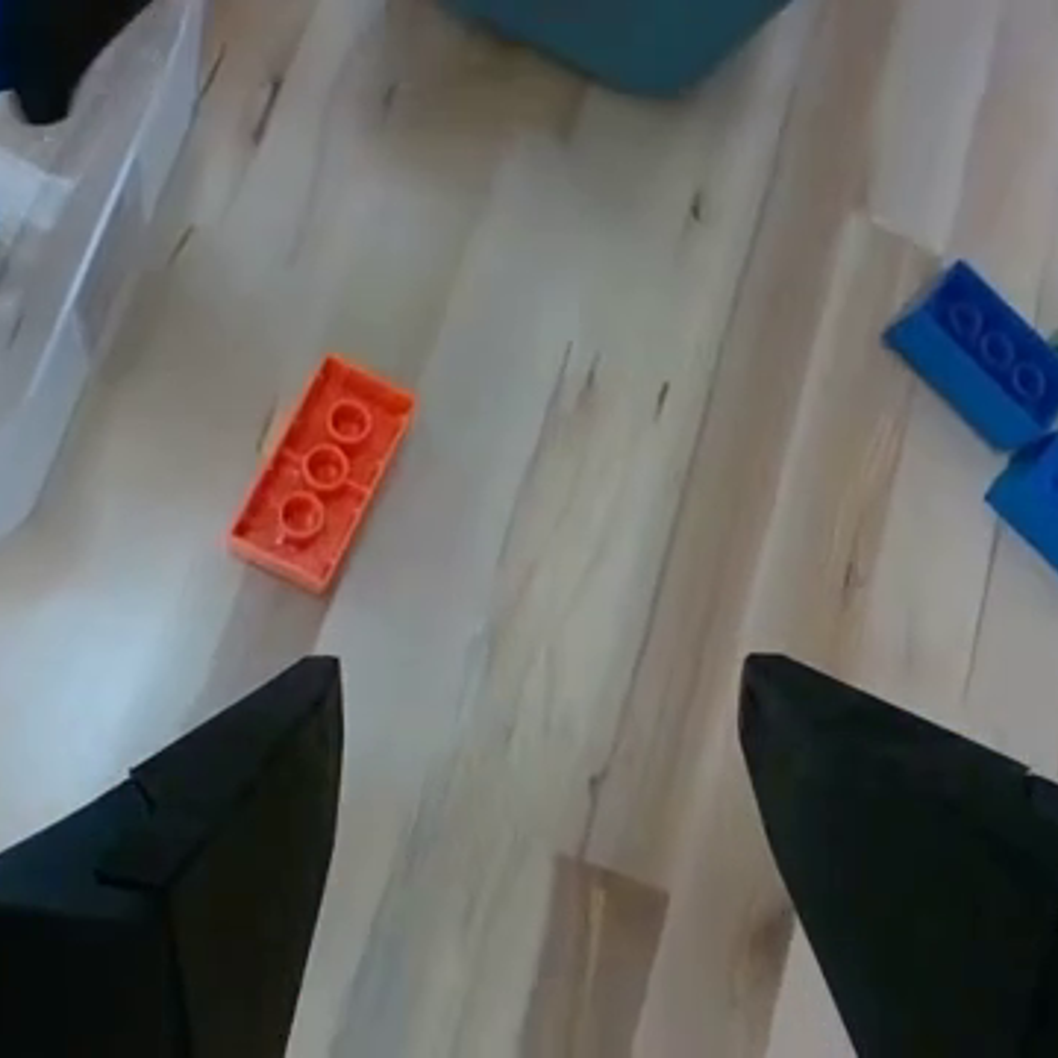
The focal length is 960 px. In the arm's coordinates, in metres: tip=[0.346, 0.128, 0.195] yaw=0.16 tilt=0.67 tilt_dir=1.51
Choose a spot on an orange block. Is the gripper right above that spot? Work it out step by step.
Orange block: at (321, 468)
Spot straight below the gripper: (383, 787)
Error right in the picture ≈ -0.023 m
Error up in the picture ≈ 0.090 m
Picture right, in the arm's axes = (cos(yaw), sin(yaw)) = (cos(0.16), sin(0.16)) = (0.987, 0.159)
Picture up, in the arm's axes = (-sin(yaw), cos(yaw)) = (-0.159, 0.987)
Move = error right × picture right + error up × picture up = -0.023 × (0.987, 0.159) + 0.090 × (-0.159, 0.987) = (-0.037, 0.085) m
Goal = tip + move = (0.346, 0.128) + (-0.037, 0.085) = (0.309, 0.213) m
Distance to move = √((-0.037)² + 0.085²) = 0.093 m
Lined up (within 0.02 m)? 0.093 ≥ 0.02, so no
